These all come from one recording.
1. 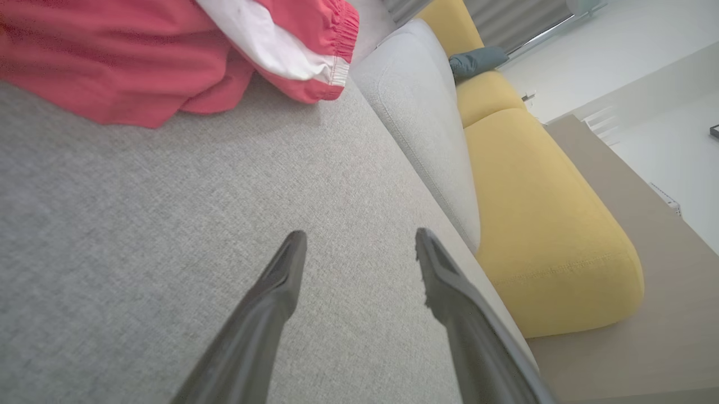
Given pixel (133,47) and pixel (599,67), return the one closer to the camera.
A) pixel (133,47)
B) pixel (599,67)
A
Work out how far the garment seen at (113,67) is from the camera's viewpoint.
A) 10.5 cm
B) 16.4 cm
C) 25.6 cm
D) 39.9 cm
A
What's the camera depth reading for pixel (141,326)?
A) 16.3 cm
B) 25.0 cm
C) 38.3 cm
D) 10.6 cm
D
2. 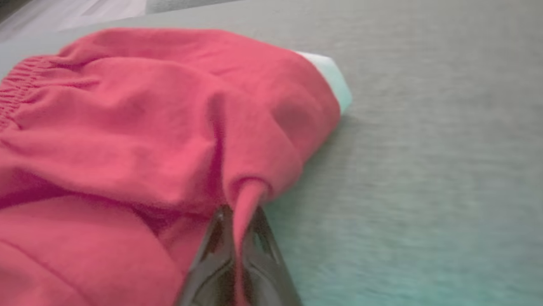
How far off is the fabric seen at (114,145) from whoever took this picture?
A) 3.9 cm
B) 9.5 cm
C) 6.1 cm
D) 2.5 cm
B
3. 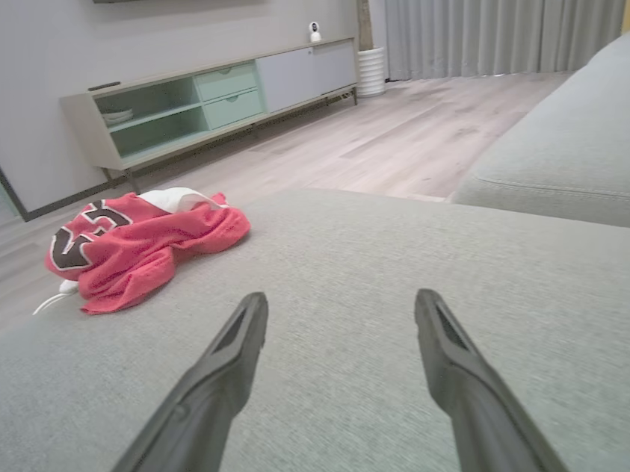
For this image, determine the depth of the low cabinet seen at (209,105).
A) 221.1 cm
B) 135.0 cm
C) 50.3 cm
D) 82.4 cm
A
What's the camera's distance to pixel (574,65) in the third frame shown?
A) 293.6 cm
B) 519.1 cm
A
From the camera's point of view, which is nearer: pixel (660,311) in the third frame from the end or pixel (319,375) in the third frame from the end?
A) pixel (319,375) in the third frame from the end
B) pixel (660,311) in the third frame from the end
A
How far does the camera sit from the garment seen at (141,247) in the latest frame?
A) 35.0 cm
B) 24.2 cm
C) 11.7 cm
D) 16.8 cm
A
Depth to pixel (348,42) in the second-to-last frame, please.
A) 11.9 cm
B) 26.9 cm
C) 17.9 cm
C
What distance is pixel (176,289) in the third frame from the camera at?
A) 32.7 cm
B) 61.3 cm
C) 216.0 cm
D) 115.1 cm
A
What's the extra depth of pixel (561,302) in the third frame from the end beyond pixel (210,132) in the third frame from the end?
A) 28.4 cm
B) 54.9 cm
B
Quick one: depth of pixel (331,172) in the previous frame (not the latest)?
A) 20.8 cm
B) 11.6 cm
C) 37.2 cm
B
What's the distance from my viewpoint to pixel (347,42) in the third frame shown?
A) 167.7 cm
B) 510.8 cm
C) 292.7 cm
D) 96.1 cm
C
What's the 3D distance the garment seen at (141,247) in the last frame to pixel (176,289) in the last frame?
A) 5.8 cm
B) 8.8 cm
A
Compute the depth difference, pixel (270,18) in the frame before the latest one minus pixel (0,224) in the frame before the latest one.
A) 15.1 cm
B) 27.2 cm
A
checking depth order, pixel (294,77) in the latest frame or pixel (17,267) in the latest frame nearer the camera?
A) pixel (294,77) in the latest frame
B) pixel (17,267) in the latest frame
B
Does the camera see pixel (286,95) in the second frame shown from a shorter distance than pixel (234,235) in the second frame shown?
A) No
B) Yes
A
